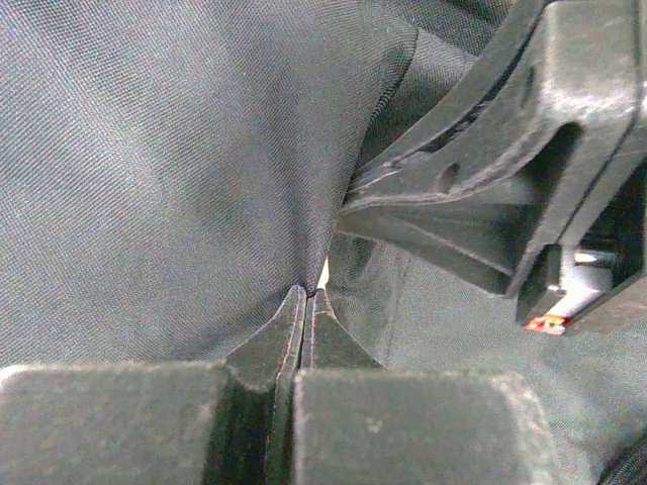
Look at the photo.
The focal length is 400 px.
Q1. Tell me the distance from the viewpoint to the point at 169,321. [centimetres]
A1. About 15.6 cm from the camera.

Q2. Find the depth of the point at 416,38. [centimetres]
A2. Roughly 15.7 cm.

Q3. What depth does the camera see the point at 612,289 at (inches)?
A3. 3.6 in, roughly.

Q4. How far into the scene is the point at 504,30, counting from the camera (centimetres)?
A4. 9.3 cm.

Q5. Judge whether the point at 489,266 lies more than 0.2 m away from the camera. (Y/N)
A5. N

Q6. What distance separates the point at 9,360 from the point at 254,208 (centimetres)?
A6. 10.2 cm

